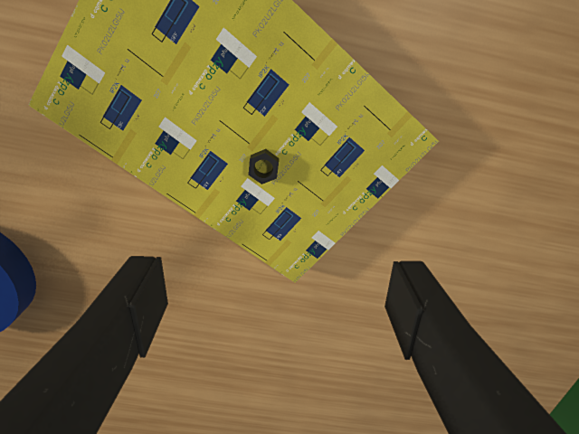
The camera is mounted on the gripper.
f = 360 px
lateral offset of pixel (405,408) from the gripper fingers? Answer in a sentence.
With respect to the gripper tips, the lateral displacement of pixel (405,408) is 5.4 in to the right.
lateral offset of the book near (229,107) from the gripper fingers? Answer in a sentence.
With respect to the gripper tips, the lateral displacement of the book near (229,107) is 1.3 in to the left.
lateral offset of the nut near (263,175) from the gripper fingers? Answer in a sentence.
With respect to the gripper tips, the lateral displacement of the nut near (263,175) is 0.4 in to the left.
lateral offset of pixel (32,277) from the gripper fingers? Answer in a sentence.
With respect to the gripper tips, the lateral displacement of pixel (32,277) is 8.6 in to the left.
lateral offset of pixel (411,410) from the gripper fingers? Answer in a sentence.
With respect to the gripper tips, the lateral displacement of pixel (411,410) is 5.7 in to the right.
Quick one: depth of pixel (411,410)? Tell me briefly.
Pixel (411,410) lies at roughly 15.9 in from the camera.
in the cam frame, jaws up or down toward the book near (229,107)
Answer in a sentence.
As shown by the wrist cam, the gripper reaches the book near (229,107) in aim by moving up.
